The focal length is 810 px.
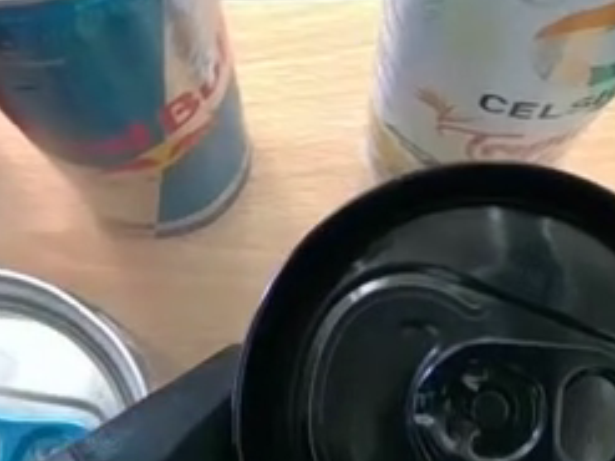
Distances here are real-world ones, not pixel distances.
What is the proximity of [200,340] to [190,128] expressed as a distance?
80 mm

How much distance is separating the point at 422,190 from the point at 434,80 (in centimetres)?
7.0

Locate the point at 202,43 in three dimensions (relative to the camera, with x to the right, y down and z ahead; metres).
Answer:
(-0.020, -0.037, 0.164)

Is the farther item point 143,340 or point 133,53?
point 143,340

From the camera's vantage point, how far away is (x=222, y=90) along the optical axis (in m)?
0.191

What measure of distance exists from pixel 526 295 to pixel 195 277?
0.165 metres

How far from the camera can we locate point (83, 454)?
76mm

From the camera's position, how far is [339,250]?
3.81 inches

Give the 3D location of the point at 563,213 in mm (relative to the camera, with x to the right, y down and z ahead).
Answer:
(31, -2, 96)

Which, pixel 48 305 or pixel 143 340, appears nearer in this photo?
pixel 48 305

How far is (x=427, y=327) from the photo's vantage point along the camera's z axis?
0.094 meters

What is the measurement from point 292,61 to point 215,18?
3.89 inches

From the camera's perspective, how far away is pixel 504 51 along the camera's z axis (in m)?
0.136

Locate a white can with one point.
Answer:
(561,11)

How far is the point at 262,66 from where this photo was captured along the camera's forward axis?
26.7 cm

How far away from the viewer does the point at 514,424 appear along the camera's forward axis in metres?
0.088

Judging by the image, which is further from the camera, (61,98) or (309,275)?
(61,98)

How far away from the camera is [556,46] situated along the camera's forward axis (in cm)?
13.1
